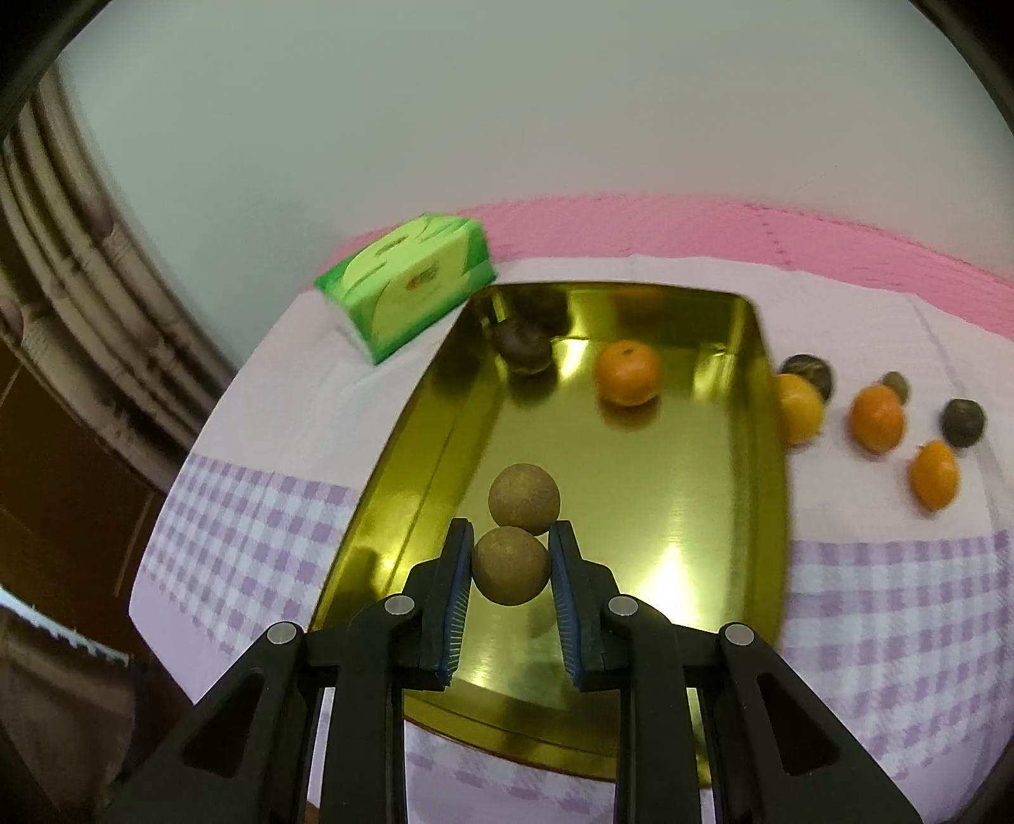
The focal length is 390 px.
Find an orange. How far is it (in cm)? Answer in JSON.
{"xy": [628, 367], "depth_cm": 20.1}
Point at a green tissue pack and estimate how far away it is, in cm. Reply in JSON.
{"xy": [424, 267], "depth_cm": 28.0}
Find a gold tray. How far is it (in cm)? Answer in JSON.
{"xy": [673, 487], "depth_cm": 18.4}
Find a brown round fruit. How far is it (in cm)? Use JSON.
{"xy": [508, 559], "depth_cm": 10.1}
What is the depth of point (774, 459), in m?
0.14
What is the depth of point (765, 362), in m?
0.16
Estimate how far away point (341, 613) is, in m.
0.15
